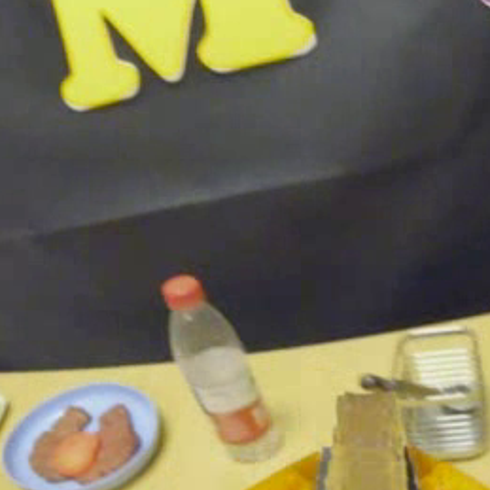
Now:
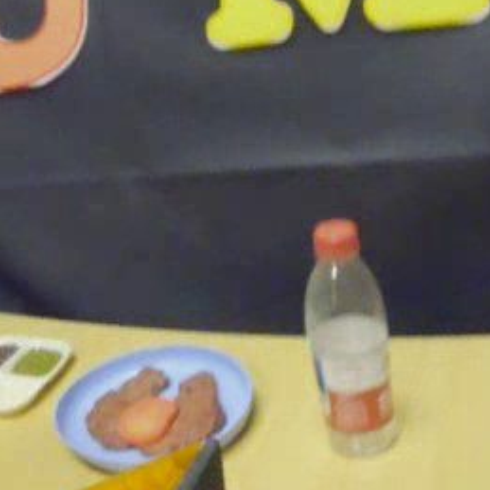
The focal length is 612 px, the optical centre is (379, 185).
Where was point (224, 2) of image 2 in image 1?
[73, 67]
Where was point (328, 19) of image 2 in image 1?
[169, 71]
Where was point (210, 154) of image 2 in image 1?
[87, 205]
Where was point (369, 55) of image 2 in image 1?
[212, 98]
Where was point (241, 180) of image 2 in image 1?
[118, 225]
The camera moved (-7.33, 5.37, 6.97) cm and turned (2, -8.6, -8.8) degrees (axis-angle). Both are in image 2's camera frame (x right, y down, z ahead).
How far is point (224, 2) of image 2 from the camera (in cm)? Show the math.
Match in image 1: (73, 67)
Lens distortion: too large to triangulate
Estimated depth: about 74.0 cm
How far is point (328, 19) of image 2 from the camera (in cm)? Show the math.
Match in image 1: (169, 71)
Lens distortion: too large to triangulate
Estimated depth: about 73.0 cm
